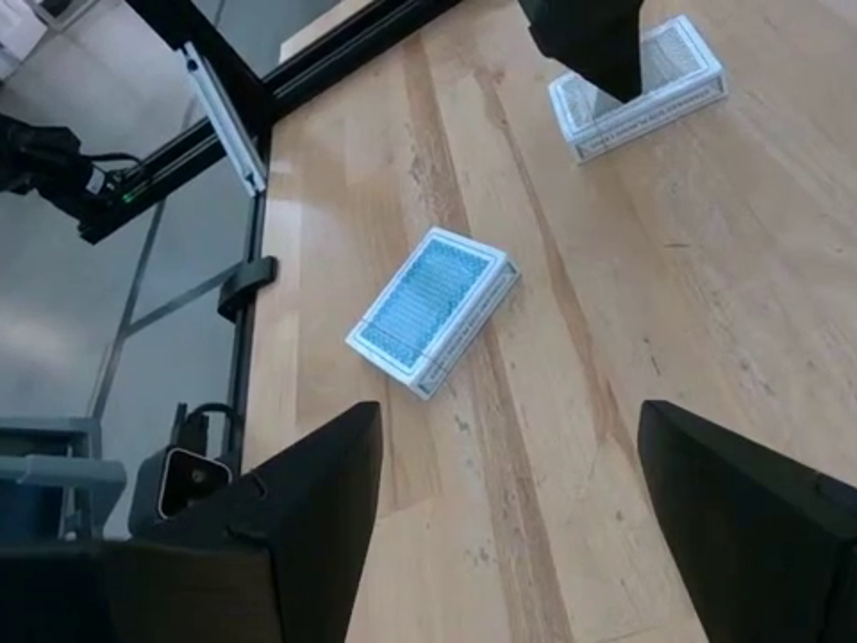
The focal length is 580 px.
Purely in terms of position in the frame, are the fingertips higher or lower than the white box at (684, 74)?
lower
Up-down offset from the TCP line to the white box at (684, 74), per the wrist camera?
up: 7 centimeters
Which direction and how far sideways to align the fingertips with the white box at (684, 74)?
right: 12 centimeters
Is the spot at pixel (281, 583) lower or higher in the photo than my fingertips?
lower
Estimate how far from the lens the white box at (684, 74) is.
~32 centimeters
